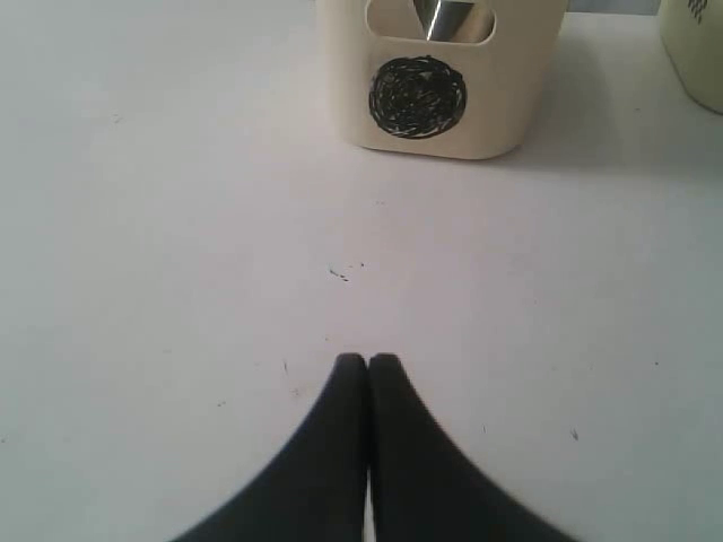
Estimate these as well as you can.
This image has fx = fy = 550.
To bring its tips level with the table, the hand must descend 13.2 cm.
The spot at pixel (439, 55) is 8.9 cm above the table.
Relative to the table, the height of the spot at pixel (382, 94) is 5.6 cm.
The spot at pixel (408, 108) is 4.7 cm above the table.
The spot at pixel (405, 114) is 4.2 cm above the table.
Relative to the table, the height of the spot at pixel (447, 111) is 4.8 cm.
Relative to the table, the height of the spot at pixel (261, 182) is 0.0 cm.
